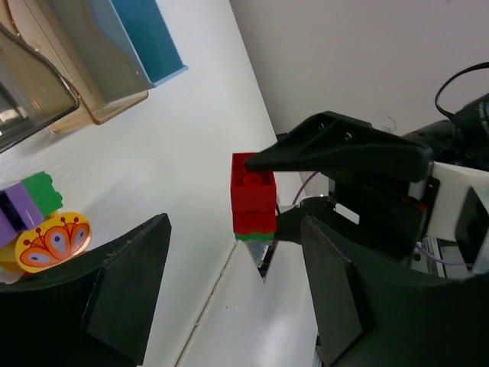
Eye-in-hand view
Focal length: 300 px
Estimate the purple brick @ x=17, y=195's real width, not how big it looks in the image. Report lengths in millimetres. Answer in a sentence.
The purple brick @ x=17, y=195 measures 12 millimeters across.
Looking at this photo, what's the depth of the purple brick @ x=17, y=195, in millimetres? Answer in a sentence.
The purple brick @ x=17, y=195 has a depth from the camera of 199 millimeters.
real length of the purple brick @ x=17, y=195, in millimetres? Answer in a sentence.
In real life, the purple brick @ x=17, y=195 is about 31 millimeters long.
